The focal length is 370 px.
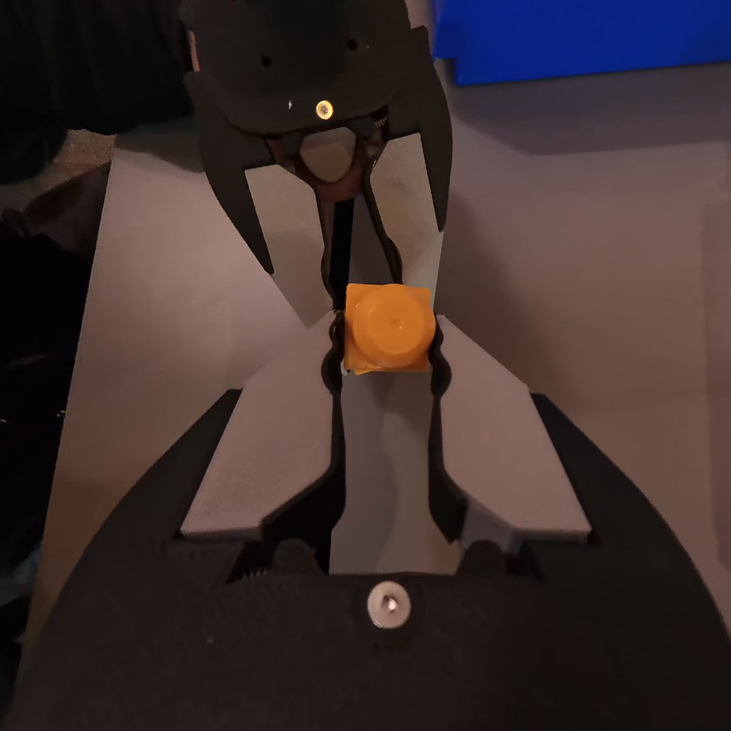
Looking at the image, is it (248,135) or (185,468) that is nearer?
(185,468)

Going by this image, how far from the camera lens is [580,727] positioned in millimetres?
40

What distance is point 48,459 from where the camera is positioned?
0.35 meters

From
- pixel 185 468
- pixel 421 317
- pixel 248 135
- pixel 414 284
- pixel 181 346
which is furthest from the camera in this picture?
pixel 181 346

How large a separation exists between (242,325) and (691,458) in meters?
0.29

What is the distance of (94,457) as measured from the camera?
246 millimetres

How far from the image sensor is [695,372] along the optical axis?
0.691 feet

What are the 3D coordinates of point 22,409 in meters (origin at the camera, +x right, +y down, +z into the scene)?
(-0.277, 0.034, 0.320)

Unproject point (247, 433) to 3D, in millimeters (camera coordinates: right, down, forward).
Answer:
(-26, 15, 84)

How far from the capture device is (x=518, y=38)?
0.21 m

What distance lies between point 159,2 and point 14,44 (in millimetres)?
96

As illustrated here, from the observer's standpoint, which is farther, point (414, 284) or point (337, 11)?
point (414, 284)

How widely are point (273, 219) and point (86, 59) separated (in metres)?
0.19

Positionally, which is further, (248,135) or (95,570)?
(248,135)

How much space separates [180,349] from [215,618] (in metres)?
0.23

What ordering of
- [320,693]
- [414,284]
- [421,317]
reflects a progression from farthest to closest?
[414,284], [421,317], [320,693]

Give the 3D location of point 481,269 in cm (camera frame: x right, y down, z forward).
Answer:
(7.7, -6.3, 23.3)

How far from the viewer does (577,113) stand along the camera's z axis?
23.8 cm

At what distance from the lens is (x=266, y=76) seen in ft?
0.42

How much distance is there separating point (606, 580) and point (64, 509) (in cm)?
29.6

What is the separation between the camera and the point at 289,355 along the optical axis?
0.360 feet

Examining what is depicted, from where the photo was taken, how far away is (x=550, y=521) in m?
0.06

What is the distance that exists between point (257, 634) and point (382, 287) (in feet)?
0.30
